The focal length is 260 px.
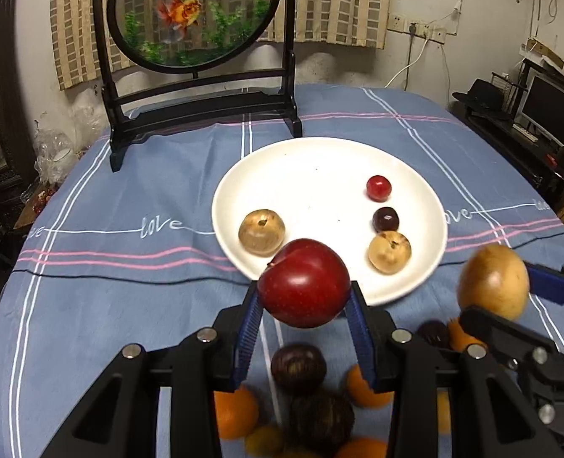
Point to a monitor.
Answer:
[555, 112]

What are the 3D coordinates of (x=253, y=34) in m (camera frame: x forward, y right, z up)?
(0.348, -0.056, 0.330)

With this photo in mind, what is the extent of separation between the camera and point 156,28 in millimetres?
299

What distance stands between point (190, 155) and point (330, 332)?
1.087ft

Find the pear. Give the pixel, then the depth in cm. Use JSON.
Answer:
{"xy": [493, 281], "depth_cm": 8.7}

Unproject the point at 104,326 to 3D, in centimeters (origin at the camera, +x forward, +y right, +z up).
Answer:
(19.7, -17.6, -9.6)

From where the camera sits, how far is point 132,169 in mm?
373

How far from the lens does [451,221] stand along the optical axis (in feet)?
0.916

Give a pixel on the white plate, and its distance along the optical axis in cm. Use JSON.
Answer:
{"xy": [303, 164], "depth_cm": 34.8}

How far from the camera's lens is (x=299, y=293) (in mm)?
95

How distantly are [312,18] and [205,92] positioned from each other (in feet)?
1.797

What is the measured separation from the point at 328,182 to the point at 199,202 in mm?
167

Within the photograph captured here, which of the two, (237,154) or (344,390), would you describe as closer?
(344,390)

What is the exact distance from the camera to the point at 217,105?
434 mm

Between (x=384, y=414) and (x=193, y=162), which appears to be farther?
(x=193, y=162)

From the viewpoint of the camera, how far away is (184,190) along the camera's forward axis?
325mm

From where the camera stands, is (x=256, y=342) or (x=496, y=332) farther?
(x=256, y=342)

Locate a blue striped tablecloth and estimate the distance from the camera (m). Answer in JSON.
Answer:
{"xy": [114, 290], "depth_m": 0.224}

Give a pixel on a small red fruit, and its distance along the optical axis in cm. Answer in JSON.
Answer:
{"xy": [378, 188], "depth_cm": 28.9}

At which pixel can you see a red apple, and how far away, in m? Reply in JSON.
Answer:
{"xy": [305, 282], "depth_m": 0.096}

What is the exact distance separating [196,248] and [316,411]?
0.187 m

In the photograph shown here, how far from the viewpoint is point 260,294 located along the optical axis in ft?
0.346

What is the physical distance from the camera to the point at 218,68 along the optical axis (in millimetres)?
915
